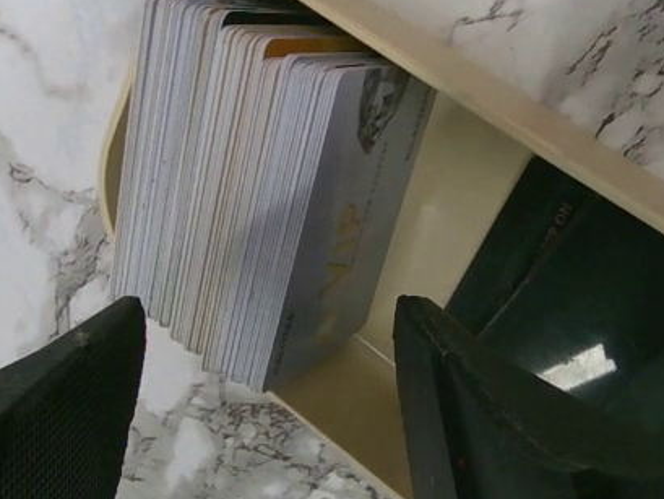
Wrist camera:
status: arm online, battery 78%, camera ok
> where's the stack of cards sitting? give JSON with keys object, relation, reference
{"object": "stack of cards", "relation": "in", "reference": "tan tray"}
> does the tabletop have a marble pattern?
Yes, it's white with dark marble-like veins.
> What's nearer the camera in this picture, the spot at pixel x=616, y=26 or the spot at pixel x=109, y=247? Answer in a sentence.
Of the spot at pixel x=616, y=26 and the spot at pixel x=109, y=247, nearest the camera position is the spot at pixel x=616, y=26.
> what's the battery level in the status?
The battery is at 78%.
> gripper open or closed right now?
The gripper is open.
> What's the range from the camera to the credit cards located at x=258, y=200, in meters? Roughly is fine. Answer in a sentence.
Looking through the camera, the credit cards located at x=258, y=200 is about 0.16 meters away.
